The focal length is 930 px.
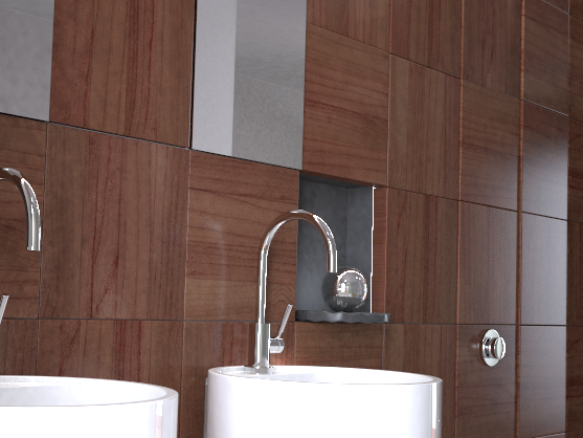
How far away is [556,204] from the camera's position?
9.29 feet

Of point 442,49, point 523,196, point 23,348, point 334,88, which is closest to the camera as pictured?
point 23,348

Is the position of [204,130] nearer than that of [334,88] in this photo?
Yes

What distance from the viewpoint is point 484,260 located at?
2.51 metres

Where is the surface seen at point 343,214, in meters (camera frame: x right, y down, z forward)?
(0.13, -0.01, 2.26)

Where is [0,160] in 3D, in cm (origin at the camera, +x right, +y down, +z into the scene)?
(-45, -9, 141)

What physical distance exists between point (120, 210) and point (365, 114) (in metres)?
0.76

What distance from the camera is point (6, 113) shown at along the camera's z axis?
1425 mm

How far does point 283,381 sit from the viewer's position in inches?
58.0

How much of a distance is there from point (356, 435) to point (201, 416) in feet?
1.23

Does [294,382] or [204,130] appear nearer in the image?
[294,382]

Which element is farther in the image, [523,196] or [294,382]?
[523,196]

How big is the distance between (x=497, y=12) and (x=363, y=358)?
110cm

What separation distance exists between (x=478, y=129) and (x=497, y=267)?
379 millimetres

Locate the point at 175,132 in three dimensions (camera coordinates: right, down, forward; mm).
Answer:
(-213, -158, 1695)

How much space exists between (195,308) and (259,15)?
0.61 metres

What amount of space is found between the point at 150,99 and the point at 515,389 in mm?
1473

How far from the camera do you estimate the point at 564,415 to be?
2828 mm

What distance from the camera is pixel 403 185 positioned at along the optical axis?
2251 millimetres

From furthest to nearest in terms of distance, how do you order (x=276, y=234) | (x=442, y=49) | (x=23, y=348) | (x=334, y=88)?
(x=442, y=49)
(x=334, y=88)
(x=276, y=234)
(x=23, y=348)

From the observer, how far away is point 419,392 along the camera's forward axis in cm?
152

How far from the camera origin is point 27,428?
994 mm

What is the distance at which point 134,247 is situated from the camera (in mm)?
1613
